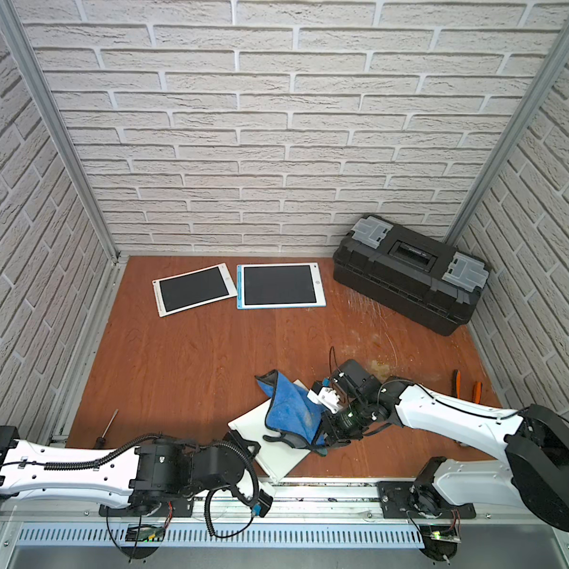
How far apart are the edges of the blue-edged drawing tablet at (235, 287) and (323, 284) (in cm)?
29.1
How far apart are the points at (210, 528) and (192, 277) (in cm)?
75.8
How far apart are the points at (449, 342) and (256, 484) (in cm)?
74.2
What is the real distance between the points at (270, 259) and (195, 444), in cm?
75.9
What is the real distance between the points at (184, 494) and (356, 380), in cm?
37.3
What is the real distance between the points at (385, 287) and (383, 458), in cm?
45.6
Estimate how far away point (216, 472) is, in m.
0.53
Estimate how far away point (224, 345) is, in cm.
100.6
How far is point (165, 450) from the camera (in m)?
0.57
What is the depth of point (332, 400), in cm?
78.8
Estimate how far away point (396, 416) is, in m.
0.61
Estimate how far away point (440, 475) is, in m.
0.64
